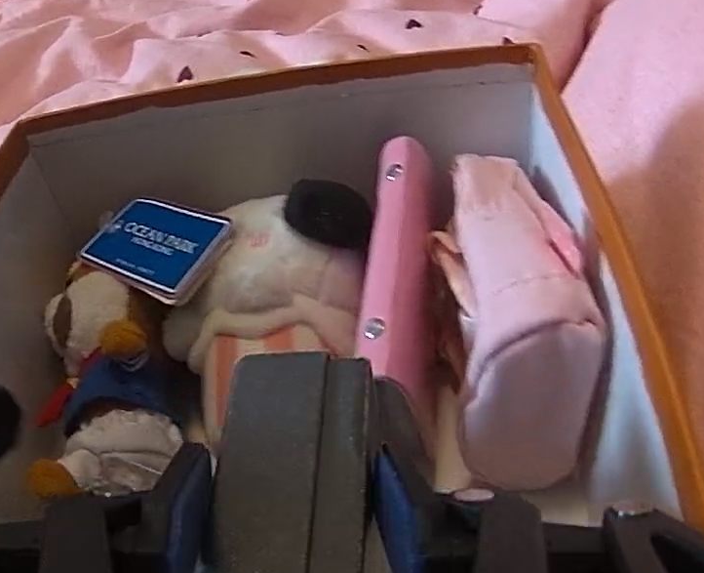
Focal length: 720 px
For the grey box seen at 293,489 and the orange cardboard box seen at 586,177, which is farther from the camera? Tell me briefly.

The orange cardboard box, I'd say.

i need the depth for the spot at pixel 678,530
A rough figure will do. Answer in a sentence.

It's 0.08 metres away.

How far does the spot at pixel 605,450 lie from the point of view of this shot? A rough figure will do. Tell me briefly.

About 0.22 metres.

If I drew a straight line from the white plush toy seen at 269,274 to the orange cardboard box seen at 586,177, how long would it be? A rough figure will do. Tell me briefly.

Close to 0.11 metres.

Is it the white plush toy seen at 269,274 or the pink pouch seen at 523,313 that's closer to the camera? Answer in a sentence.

The pink pouch is nearer.

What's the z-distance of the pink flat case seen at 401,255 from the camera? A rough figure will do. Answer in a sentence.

It's 0.24 metres away.

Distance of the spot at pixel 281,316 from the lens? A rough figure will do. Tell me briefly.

Close to 0.25 metres.

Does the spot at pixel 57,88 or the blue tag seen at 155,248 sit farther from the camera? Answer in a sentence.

The spot at pixel 57,88 is deeper.

